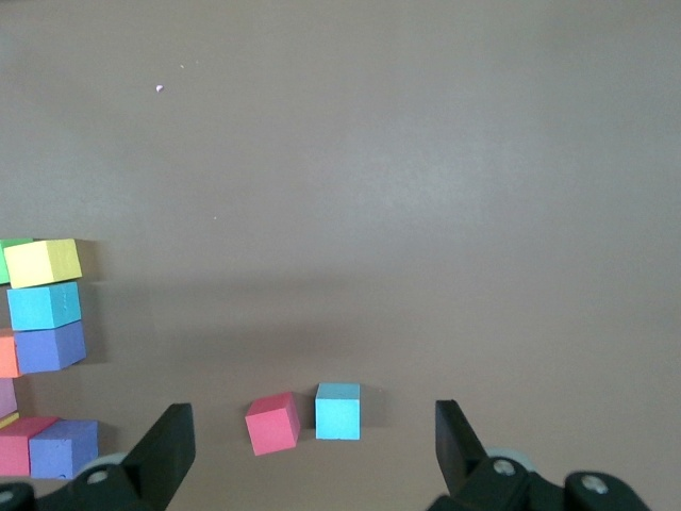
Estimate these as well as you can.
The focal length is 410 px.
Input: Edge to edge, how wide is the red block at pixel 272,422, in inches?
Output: Somewhere near 2.9in.
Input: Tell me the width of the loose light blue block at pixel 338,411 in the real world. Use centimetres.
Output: Probably around 6.2cm.
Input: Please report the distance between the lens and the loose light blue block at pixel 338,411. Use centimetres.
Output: 57.1cm from the camera.
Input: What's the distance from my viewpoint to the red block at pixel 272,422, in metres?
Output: About 0.574m.
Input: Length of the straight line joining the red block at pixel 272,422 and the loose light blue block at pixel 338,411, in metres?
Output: It's about 0.094m.
